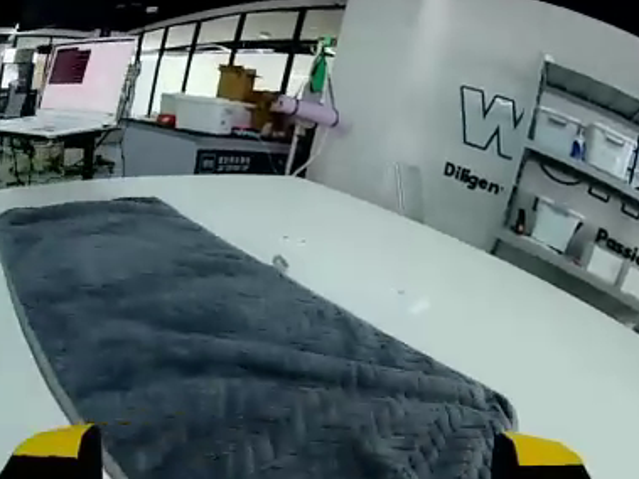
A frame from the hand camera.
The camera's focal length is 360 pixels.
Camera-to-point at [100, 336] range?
Depth: 0.8 ft.
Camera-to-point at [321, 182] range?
Depth: 9.9 ft.
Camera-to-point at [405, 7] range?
Depth: 7.8 ft.
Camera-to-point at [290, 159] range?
Depth: 9.0 ft.
